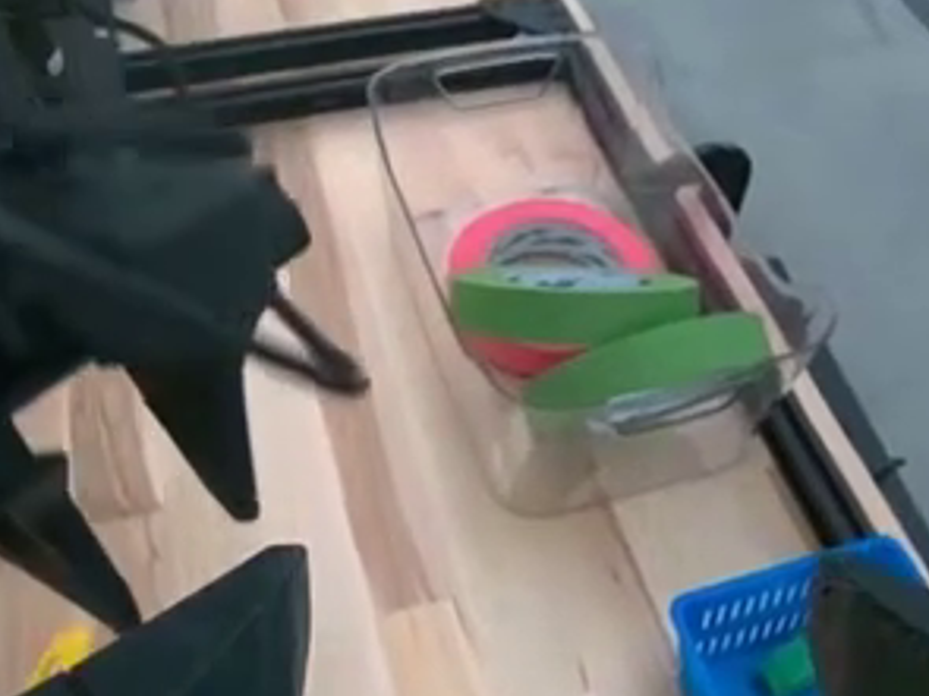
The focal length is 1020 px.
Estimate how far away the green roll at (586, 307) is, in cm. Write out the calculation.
Real size ≈ 11.4 cm
Endpoints: (451, 307), (697, 307)
Size in pixels = 697 − 451 = 246 px
Distance = focal length × real size / size in pixels = 1020 × 11.4 / 246 = 47.3 cm
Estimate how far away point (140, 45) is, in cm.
72.0
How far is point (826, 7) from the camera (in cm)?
234.1
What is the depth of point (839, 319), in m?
1.756
